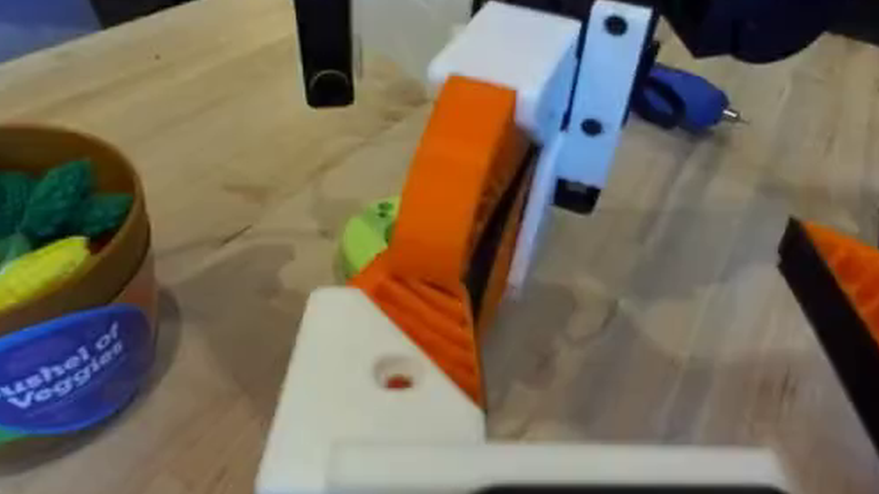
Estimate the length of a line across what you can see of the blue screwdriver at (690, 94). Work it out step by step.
Real span ≈ 4.8 cm
Edge pixels: (679, 126), (698, 74)
Apparent span = √((698 − 679)² + (126 − 74)²) = 55 px
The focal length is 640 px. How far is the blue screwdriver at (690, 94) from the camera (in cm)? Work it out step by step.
Depth = focal length × real span / apparent span = 640 × 4.8 / 55 = 55.9 cm
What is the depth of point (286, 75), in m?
0.59
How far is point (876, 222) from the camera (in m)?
0.51
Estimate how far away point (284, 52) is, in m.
0.63
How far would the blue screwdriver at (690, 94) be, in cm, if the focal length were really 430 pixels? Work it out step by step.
Depth = focal length × real span / apparent span = 430 × 4.8 / 55 = 37.5 cm
